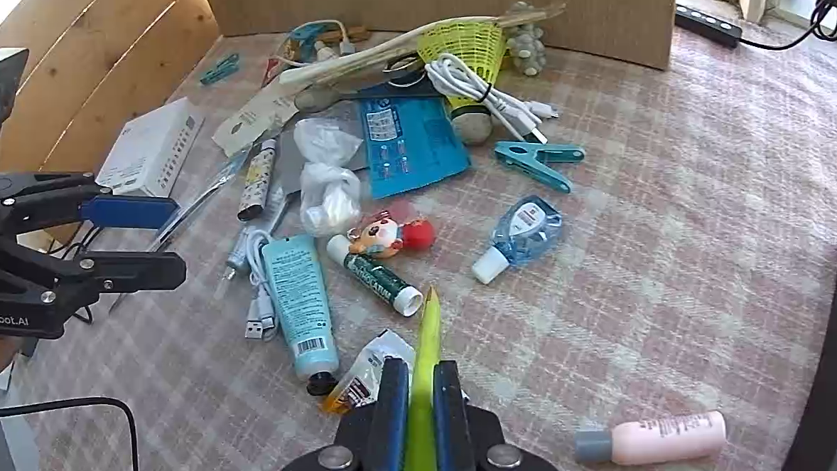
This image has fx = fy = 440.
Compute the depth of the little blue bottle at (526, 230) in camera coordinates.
8.8 inches
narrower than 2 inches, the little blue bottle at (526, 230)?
Yes
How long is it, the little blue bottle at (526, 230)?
2.2 inches
